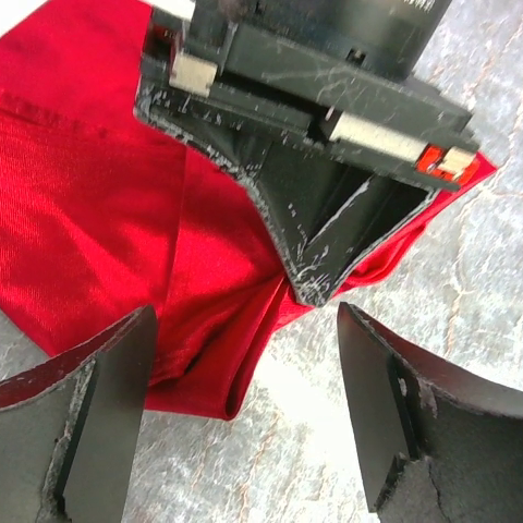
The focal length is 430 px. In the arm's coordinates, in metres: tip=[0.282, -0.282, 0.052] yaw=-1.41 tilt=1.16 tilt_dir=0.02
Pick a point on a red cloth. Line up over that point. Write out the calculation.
Red cloth: pixel (84, 218)
Spot straight below the gripper: (222, 328)
Error right in the image: about -0.060 m
Error up in the image: about 0.045 m
Image right, in the arm's axes = (cos(yaw), sin(yaw)) = (cos(-1.41), sin(-1.41)) = (0.160, -0.987)
Image up, in the arm's axes = (-sin(yaw), cos(yaw)) = (0.987, 0.160)
Move = error right * image right + error up * image up = -0.060 * (0.160, -0.987) + 0.045 * (0.987, 0.160) = (0.035, 0.066) m
Goal = tip + move = (0.282, -0.282) + (0.035, 0.066) = (0.317, -0.216) m
Distance to move = sqrt(0.035^2 + 0.066^2) = 0.075 m
Lined up before moving (within 0.02 m)? 0.075 >= 0.02, so no
